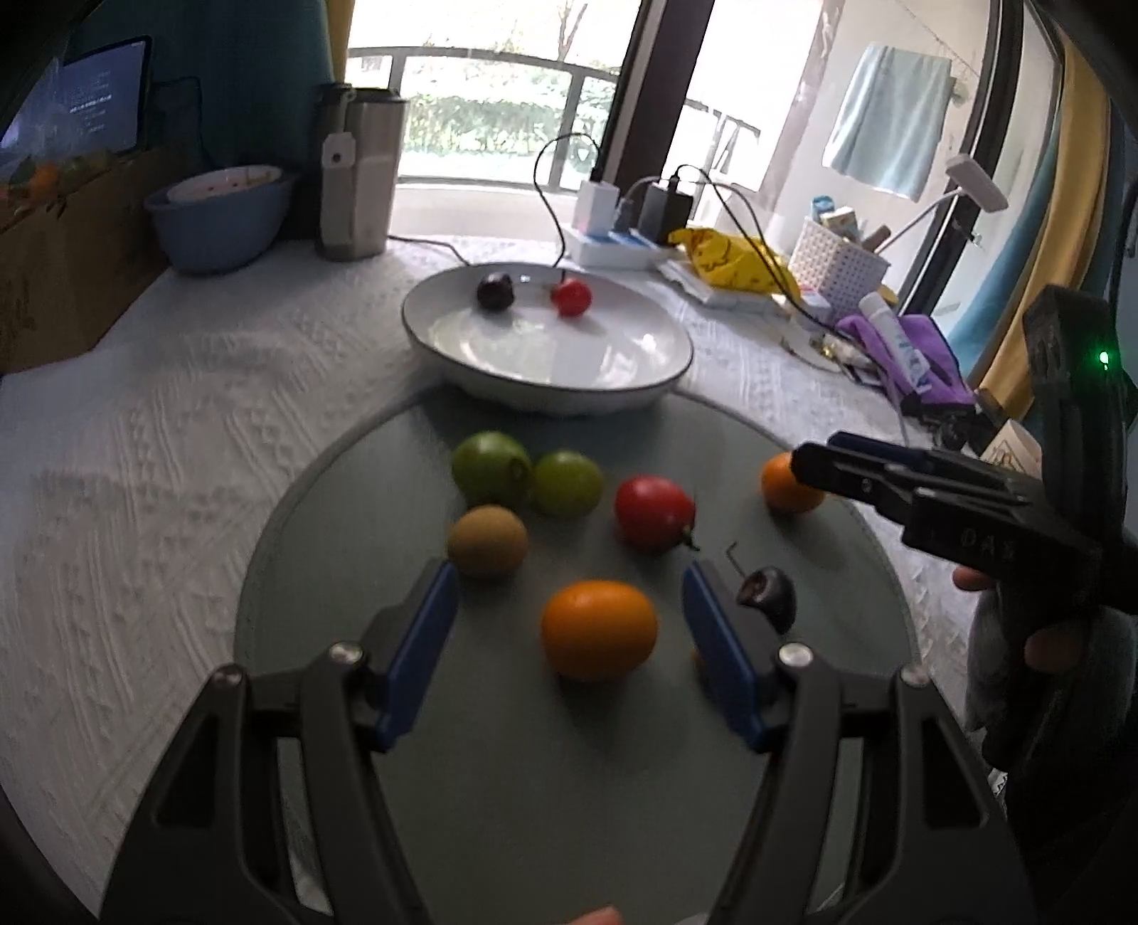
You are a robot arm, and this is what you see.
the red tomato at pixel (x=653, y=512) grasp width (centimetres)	3.2
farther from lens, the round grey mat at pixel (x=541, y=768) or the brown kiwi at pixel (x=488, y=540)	brown kiwi
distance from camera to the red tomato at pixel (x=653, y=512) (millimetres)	162
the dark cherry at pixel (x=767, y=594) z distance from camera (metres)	0.147
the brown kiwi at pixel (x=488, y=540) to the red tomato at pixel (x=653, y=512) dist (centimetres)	6.3
